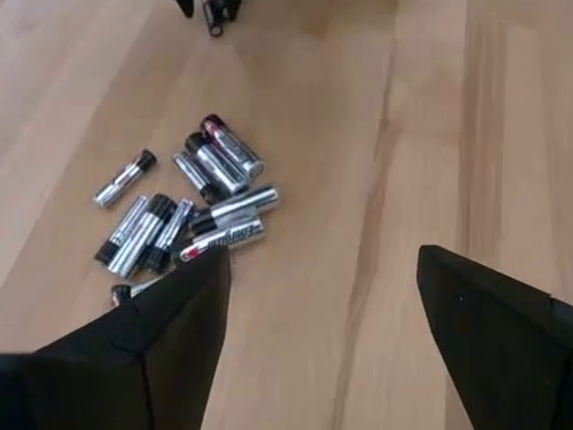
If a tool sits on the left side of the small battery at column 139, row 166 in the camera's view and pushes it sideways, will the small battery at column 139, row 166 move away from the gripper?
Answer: no
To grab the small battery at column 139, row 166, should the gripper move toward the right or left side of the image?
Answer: left
